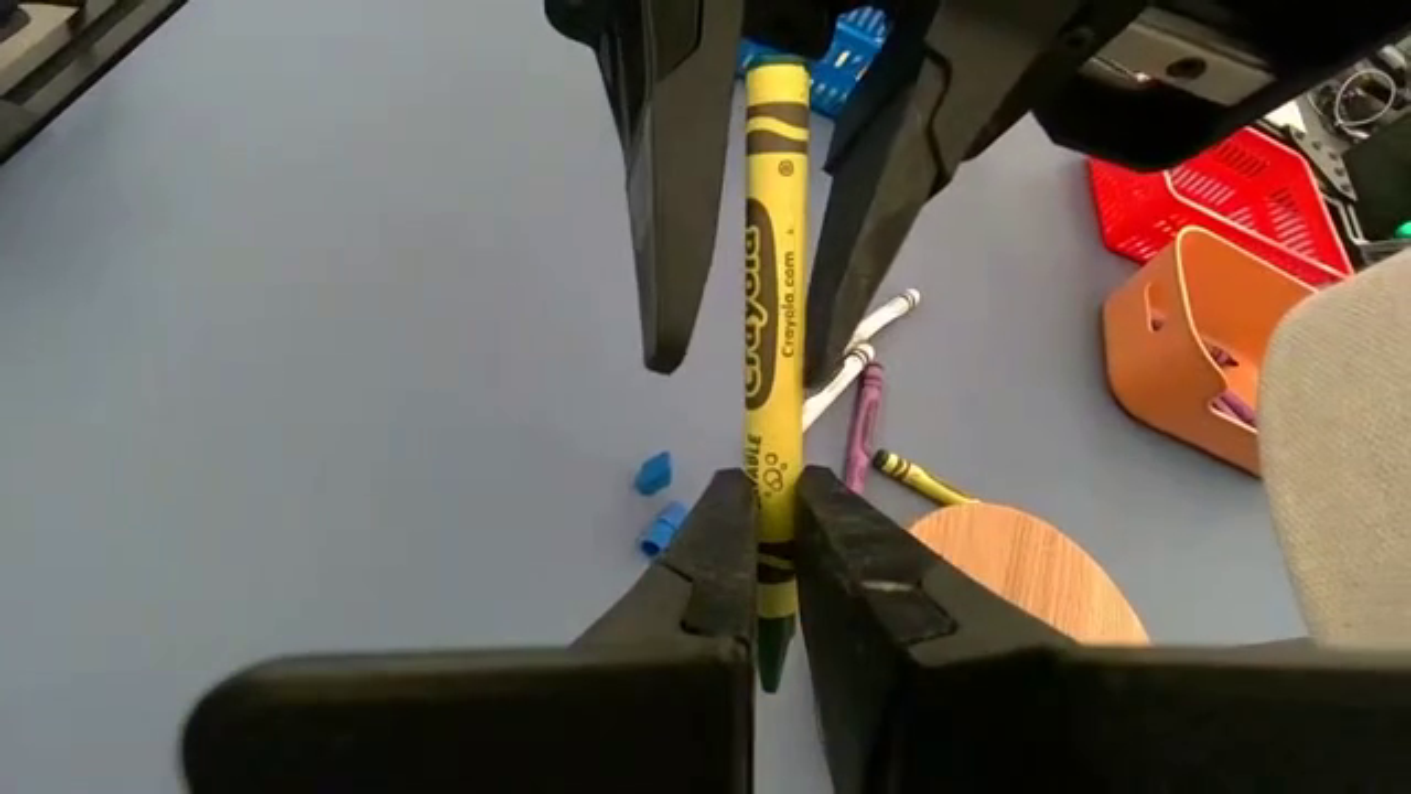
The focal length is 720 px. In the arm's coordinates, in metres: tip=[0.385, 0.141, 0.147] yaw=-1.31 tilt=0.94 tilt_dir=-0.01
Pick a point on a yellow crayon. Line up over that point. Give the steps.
Yellow crayon: pixel (770, 287)
Spot straight below the gripper: (577, 672)
Error right in the image ~ -0.010 m (measured in the arm's xy plane; from this camera angle, the point appears right of the landing spot)
Error up in the image ~ 0.022 m
Image right, in the arm's axes = (cos(yaw), sin(yaw)) = (cos(-1.31), sin(-1.31)) = (0.258, -0.966)
Image up, in the arm's axes = (-sin(yaw), cos(yaw)) = (0.966, 0.258)
Move = error right * image right + error up * image up = -0.010 * (0.258, -0.966) + 0.022 * (0.966, 0.258) = (0.019, 0.015) m
Target = tip + move = (0.385, 0.141) + (0.019, 0.015) = (0.404, 0.156) m
Distance to move = sqrt(0.019**2 + 0.015**2) = 0.024 m
Lined up before the move (within 0.02 m)? 0.024 >= 0.02, so no
